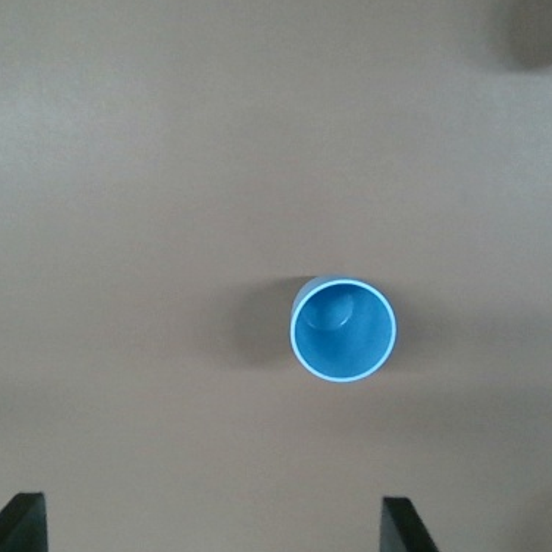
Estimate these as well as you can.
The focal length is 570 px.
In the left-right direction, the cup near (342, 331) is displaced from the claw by 92mm to the right.
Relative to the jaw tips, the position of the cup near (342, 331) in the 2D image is higher.
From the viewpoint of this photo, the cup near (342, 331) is 511mm away.
